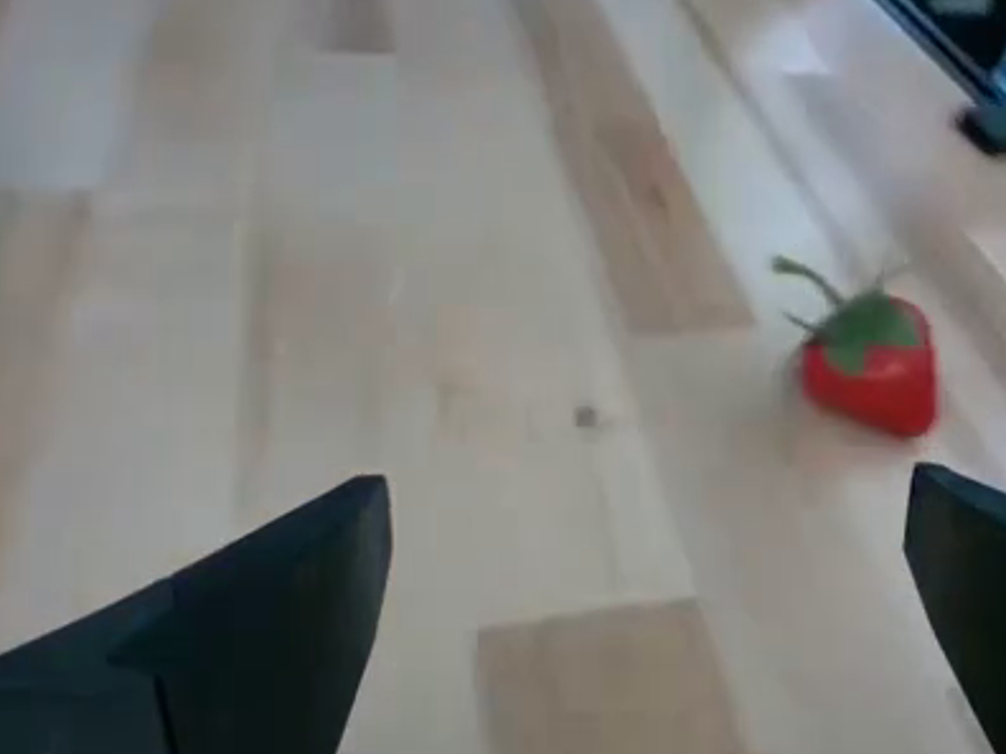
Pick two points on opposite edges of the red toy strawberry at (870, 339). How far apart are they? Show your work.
True span ~ 3.0 cm
Edge pixels: (801, 357), (929, 325)
Span in pixels = sqrt((929 - 801)**2 + (357 - 325)**2) = 132 px
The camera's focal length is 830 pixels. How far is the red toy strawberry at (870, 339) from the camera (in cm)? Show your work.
Distance from the camera = focal length * true span / span in pixels = 830 * 3.0 / 132 = 18.9 cm
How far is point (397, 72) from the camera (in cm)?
29.7
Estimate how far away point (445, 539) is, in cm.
17.1
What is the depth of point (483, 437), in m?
0.191
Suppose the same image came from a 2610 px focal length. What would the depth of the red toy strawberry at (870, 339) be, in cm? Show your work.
Distance from the camera = focal length * true span / span in pixels = 2610 * 3.0 / 132 = 59.3 cm
